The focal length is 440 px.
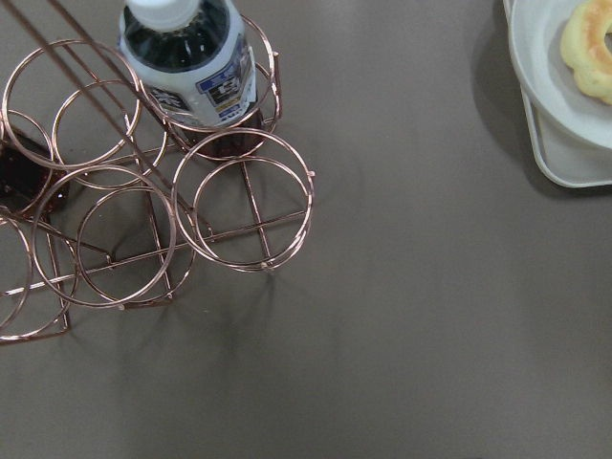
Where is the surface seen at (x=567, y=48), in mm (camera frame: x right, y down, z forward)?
(226, -159, 383)

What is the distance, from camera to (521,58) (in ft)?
1.266

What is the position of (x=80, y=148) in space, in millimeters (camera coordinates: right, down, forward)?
(-199, -73, 391)

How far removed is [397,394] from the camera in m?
0.369

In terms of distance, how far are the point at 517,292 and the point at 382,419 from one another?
0.158 m

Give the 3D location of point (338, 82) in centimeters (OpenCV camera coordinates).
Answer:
(3.0, -13.6, 40.5)

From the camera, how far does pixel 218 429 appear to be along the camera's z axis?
36.1 cm

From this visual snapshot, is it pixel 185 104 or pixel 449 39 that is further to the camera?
pixel 449 39

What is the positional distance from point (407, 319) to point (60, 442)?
300 millimetres

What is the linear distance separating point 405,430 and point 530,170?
0.251 meters

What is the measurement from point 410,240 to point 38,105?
1.150 feet

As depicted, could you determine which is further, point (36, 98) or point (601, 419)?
point (36, 98)

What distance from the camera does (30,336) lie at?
364 millimetres

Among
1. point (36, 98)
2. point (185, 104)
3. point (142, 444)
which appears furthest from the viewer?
point (36, 98)

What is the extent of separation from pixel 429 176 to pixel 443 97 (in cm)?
7.6

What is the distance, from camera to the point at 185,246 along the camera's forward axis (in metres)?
0.379

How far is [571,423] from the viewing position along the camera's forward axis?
369mm

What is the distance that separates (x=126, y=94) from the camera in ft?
1.310

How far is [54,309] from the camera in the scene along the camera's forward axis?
14.59 inches

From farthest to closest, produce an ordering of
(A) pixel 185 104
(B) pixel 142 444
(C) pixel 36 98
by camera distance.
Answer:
(C) pixel 36 98 → (B) pixel 142 444 → (A) pixel 185 104

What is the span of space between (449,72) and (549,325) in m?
0.242

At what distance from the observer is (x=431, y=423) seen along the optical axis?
36.6 cm

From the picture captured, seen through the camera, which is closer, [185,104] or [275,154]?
[185,104]
